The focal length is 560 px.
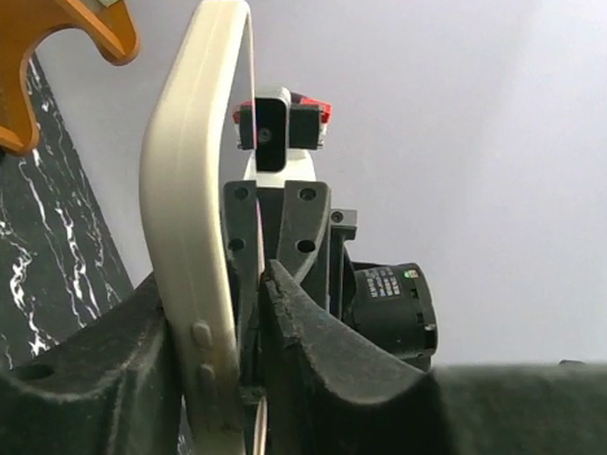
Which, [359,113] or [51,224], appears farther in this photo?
[359,113]

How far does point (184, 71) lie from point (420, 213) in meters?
0.666

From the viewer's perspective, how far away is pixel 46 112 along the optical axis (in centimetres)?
66.7

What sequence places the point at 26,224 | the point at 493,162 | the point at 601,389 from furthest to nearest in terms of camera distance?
the point at 493,162 > the point at 26,224 > the point at 601,389

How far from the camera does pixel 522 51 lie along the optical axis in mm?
706

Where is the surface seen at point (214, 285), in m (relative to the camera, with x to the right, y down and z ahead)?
(-0.015, 0.010, 0.092)

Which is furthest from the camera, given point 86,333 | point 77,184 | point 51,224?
point 77,184

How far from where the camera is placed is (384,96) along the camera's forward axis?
0.729 metres

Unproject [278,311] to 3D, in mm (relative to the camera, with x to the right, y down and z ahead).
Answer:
(-5, 16, 105)

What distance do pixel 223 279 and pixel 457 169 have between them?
2.211 ft

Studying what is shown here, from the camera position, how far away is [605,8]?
27.19 inches

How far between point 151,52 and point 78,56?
106 mm

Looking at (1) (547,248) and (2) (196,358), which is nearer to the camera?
(2) (196,358)

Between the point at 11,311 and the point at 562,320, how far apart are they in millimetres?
633

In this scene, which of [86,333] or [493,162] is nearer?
[86,333]

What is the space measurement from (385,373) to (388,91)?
2.247 feet

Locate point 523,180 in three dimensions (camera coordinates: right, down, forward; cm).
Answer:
(26.5, -5.8, 72.2)

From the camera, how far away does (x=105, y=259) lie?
2.227ft

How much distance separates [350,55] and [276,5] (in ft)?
0.386

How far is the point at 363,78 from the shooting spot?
2.391 ft

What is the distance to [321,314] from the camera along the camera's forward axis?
0.105 metres

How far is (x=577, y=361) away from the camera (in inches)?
28.86

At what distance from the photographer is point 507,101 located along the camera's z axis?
0.714 meters
